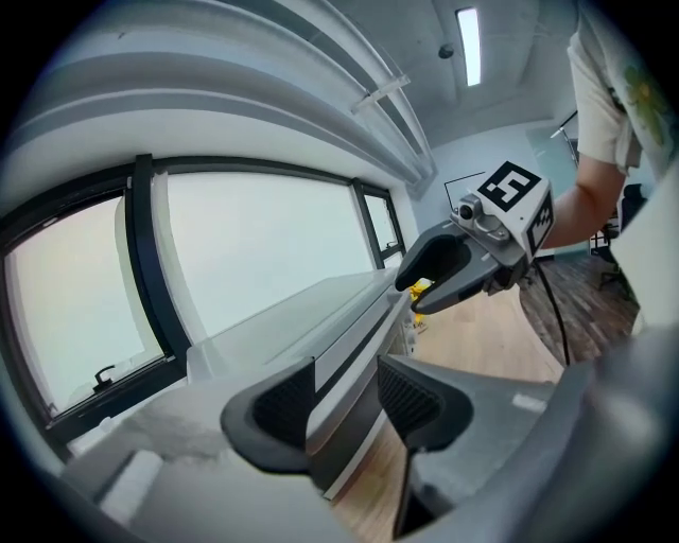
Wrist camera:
Q1. Report the point-to-point distance between the point at (416, 202) and the point at (380, 189). Measure in m.
A1. 0.91

Q2. Compared with the point at (337, 263), is the point at (209, 246) farther from the camera?
A2. no

Q3. Report the depth value at the point at (416, 202). Measure in m.
A3. 2.44

Q4. How far into the scene is the point at (380, 189), counting from the camera? Measure in m.
A4. 1.94

